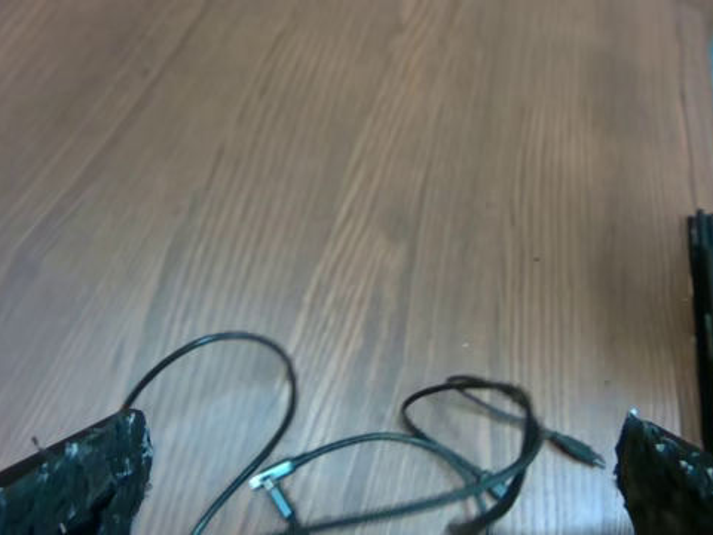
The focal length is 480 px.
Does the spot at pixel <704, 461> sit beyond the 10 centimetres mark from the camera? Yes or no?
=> no
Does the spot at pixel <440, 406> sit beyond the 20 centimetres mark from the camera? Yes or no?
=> yes
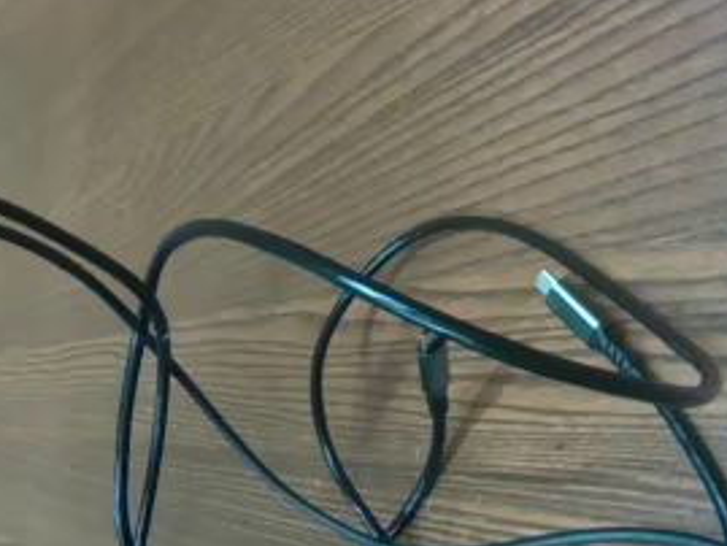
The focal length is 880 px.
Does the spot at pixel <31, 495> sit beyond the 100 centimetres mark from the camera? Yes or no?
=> no
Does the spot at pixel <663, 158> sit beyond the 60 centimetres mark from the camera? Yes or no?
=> no
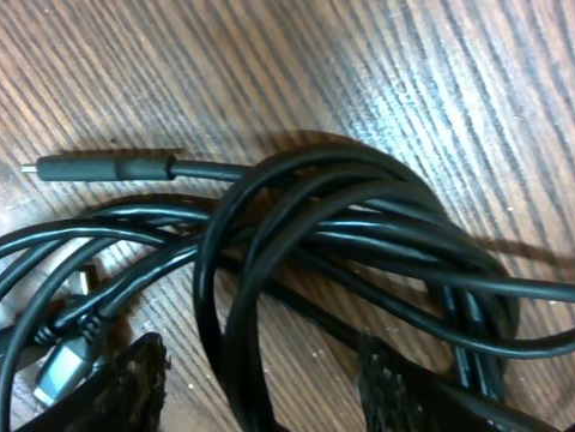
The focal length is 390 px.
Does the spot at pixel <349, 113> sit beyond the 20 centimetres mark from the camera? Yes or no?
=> no
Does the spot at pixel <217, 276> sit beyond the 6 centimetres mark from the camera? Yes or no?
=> yes
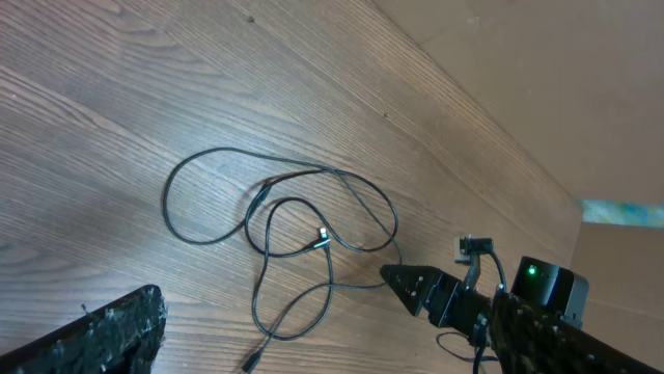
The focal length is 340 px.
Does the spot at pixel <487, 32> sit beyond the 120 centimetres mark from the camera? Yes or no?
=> no
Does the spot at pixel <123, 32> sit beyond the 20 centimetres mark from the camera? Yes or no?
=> yes
